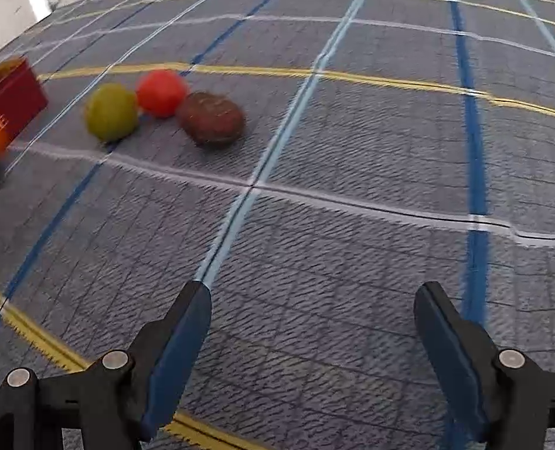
- Tell me how far into the scene pixel [186, 312] sits, measured from the camera. (in inches) Tell me briefly.
- Judging by eye, pixel [186, 312] is 3.8 in from the camera.
- Of the two, pixel [238, 278] and pixel [473, 144], which one is farther back? Answer in a sentence.
- Between pixel [238, 278] and pixel [473, 144], the one lying at greater depth is pixel [473, 144].
- How far is pixel [238, 278] to pixel [306, 264]? (in inches) Answer in a sentence.
- Taking depth into account, pixel [238, 278] and pixel [306, 264] are 1.1 in apart.
- Please estimate how far pixel [111, 212] lies from pixel [264, 383]. (in inches) Answer in a sentence.
- The segment joining pixel [111, 212] and pixel [264, 383] has a length of 4.6 in.
- Say how far pixel [46, 133] is from pixel [186, 312]. (in inches) Tell me briefly.
- Between pixel [46, 133] and pixel [186, 312], the distance is 9.5 in.
- If I'm looking through this camera, how far away is pixel [264, 383]? (in inches) Tell me briefly.
- In camera coordinates, pixel [264, 383] has a depth of 4.5 in.
- depth from camera for pixel [46, 133]
(in inches) Tell me briefly.
- Looking through the camera, pixel [46, 133] is about 9.6 in away.
